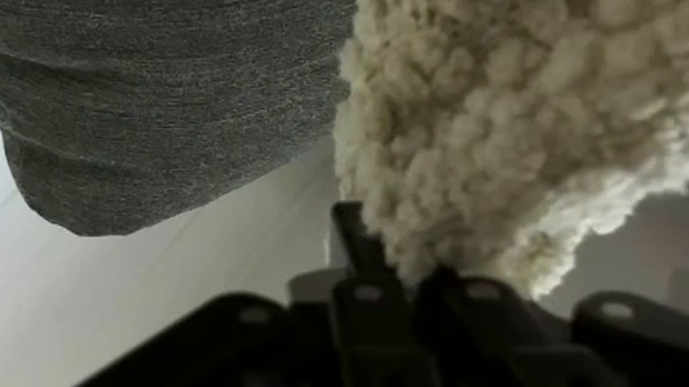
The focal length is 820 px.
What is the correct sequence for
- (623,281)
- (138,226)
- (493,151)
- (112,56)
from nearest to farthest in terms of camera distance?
(493,151)
(112,56)
(138,226)
(623,281)

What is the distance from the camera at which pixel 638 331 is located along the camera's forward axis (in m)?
0.122

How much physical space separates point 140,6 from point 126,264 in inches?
21.71

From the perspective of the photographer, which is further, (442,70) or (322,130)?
(322,130)

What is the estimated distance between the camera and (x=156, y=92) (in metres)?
0.411

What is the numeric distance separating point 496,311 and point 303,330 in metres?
0.029

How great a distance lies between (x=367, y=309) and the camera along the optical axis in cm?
12.4

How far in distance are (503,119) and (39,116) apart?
0.370 metres

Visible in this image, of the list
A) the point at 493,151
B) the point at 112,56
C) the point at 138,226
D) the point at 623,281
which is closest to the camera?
the point at 493,151

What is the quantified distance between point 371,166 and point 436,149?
1.5 centimetres

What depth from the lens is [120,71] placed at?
15.72 inches

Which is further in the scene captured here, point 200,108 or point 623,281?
point 623,281

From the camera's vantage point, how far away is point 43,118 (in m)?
0.443

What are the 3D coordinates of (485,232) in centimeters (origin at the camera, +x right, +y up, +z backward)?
(2.3, -0.6, -14.0)

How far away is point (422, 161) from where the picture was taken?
0.141m

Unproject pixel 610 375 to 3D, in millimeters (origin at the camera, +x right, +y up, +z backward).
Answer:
(32, -22, -105)

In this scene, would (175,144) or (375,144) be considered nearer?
(375,144)

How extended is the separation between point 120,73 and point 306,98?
99 mm

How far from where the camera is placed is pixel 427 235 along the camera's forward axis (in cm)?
14.3

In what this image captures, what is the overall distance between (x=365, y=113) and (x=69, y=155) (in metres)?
0.352

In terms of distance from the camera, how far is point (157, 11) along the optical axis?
0.368 meters

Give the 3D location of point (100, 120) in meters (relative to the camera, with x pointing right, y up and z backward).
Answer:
(-0.133, 0.040, -0.432)

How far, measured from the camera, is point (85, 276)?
828mm
